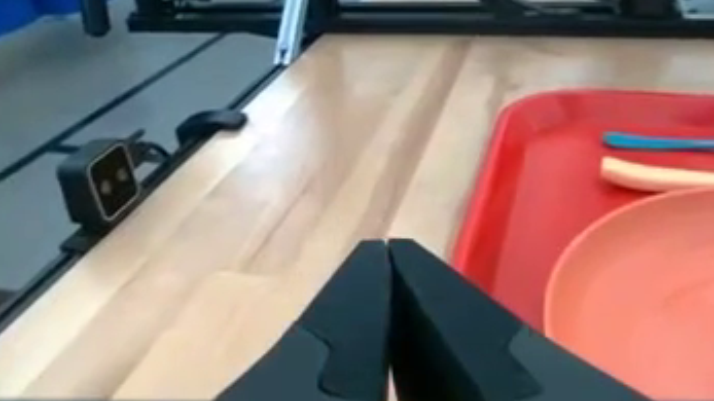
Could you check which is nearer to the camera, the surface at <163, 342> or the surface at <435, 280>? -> the surface at <435, 280>
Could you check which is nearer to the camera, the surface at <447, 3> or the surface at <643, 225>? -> the surface at <643, 225>
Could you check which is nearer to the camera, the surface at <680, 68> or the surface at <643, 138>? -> the surface at <643, 138>
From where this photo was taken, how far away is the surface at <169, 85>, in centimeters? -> 320 centimeters
